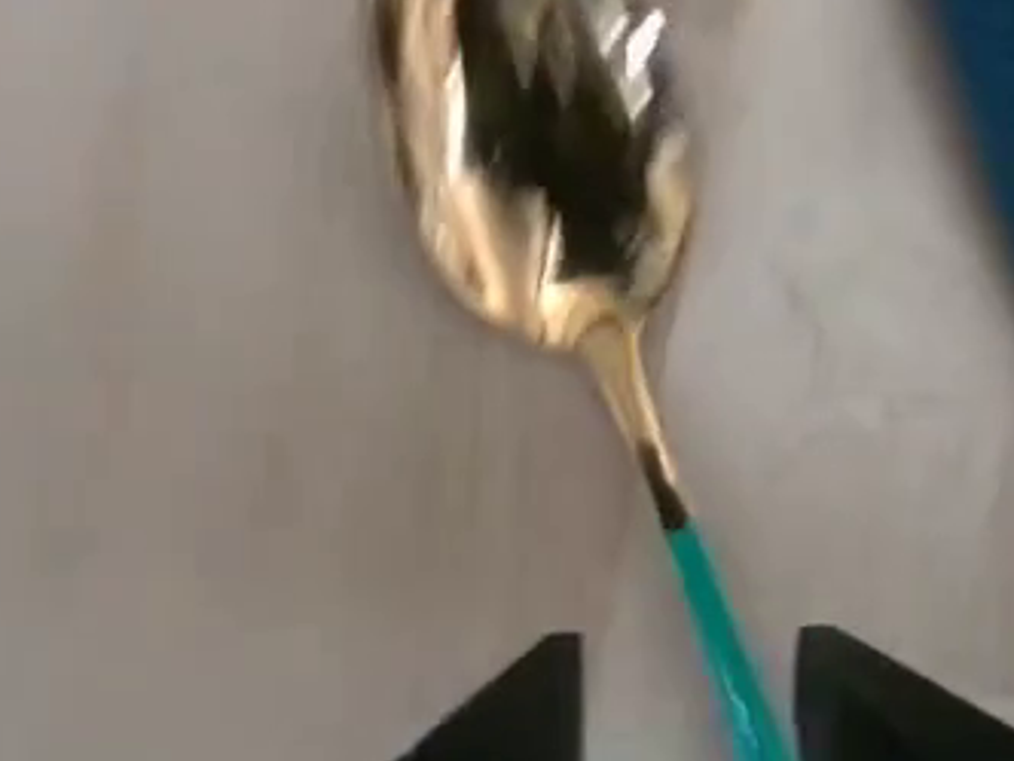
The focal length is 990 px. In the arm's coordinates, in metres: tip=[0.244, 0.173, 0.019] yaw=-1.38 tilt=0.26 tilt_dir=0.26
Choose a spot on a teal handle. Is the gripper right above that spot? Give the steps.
Teal handle: pixel (737, 676)
Going straight down, the gripper lands at: (672, 617)
Error right in the image ≈ 0.008 m
Error up in the image ≈ -0.009 m
Image right, in the arm's axes = (cos(yaw), sin(yaw)) = (cos(-1.38), sin(-1.38)) = (0.190, -0.982)
Image up, in the arm's axes = (-sin(yaw), cos(yaw)) = (0.982, 0.190)
Move = error right · image right + error up · image up = 0.008 · (0.190, -0.982) + (-0.009) · (0.982, 0.190) = (-0.007, -0.010) m
Target = tip + move = (0.244, 0.173) + (-0.007, -0.010) = (0.237, 0.163) m
Length of the move = √((-0.007)² + (-0.010)²) = 0.012 m
Lined up (within 0.02 m)? 0.012 < 0.02, so yes
